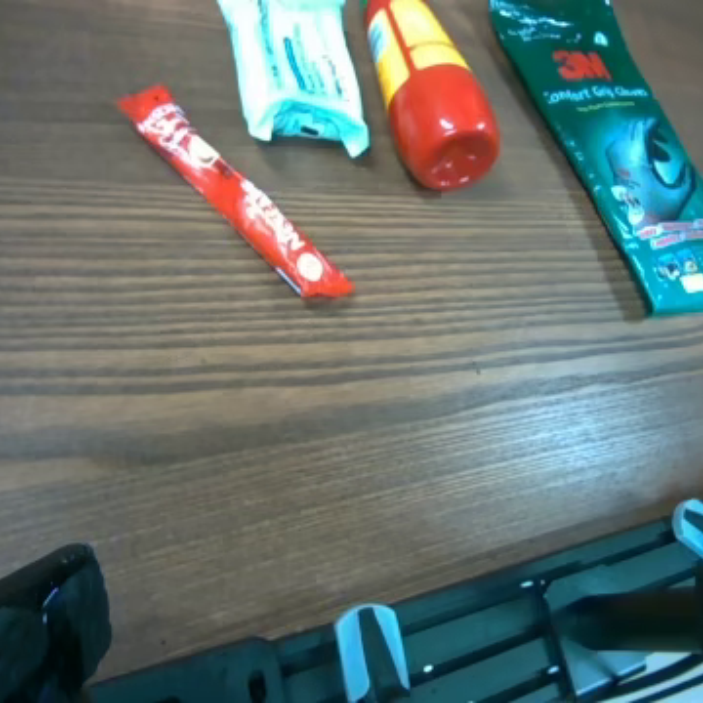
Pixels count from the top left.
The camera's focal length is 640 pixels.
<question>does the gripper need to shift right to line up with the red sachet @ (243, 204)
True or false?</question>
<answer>false</answer>
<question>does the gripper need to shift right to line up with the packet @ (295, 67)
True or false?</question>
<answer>false</answer>
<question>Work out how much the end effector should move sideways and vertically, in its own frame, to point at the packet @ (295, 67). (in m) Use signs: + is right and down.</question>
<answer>-0.066, -0.060</answer>
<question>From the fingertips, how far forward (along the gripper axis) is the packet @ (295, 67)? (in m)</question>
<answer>0.321</answer>
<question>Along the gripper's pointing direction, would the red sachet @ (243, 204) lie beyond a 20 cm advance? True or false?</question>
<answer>true</answer>
